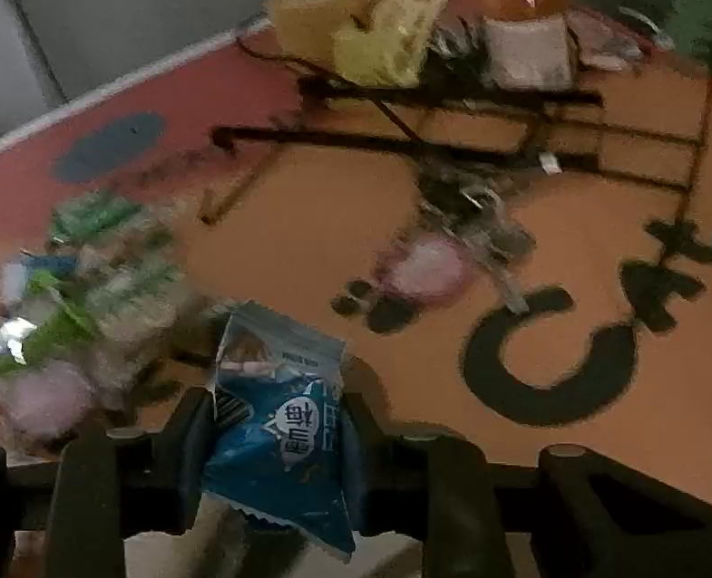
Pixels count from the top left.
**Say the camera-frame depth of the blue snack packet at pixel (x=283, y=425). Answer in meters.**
0.125 m

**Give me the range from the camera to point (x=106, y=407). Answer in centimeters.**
27.0 cm

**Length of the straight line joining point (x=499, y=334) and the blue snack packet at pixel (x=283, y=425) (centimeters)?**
15.5 cm

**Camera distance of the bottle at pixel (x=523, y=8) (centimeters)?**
34.4 cm

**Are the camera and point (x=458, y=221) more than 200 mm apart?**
yes

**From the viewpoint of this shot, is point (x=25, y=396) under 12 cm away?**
no

